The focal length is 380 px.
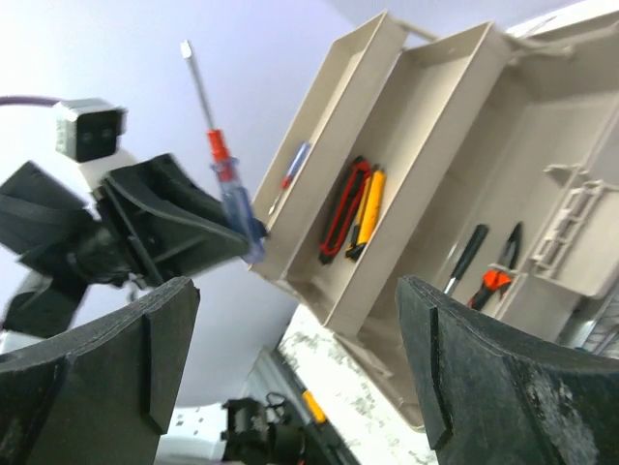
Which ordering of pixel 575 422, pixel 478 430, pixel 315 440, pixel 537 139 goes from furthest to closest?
pixel 315 440, pixel 537 139, pixel 478 430, pixel 575 422

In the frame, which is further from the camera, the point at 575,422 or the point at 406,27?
the point at 406,27

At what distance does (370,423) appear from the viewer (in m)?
0.531

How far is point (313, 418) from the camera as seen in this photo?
635 mm

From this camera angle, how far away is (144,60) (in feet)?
2.281

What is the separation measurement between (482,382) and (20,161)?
77.9cm

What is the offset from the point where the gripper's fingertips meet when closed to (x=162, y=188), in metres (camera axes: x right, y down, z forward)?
(-0.120, -0.059, 0.171)

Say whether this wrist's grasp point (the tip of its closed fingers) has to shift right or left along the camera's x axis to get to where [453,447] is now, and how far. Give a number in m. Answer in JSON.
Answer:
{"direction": "right", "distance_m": 0.041}

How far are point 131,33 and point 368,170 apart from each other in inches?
20.18

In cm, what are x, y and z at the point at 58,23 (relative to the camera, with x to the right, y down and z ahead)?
(-43.0, -35.7, 63.6)

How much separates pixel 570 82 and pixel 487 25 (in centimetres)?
13.0

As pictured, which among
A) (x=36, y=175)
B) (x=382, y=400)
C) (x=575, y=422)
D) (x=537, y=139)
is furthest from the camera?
(x=382, y=400)

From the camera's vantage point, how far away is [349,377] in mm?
607

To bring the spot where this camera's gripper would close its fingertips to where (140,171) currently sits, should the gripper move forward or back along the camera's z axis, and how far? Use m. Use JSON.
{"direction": "forward", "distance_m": 0.159}

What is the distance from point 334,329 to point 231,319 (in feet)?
1.615

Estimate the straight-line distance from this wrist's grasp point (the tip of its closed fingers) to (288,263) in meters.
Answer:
0.379

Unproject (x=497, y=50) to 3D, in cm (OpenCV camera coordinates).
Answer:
(20.2, -20.0, 40.9)

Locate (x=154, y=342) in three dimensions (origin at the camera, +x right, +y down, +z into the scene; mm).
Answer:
(-44, 30, 106)

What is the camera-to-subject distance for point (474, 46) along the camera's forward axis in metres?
0.445

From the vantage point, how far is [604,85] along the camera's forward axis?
41.9 centimetres

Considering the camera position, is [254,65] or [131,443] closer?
[131,443]

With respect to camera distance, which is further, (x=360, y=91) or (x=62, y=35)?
(x=62, y=35)

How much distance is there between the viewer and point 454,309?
10.3cm

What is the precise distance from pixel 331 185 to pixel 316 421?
0.394m

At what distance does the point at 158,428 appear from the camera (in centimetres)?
10.9

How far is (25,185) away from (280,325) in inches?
26.39

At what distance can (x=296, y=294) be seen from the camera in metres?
0.504
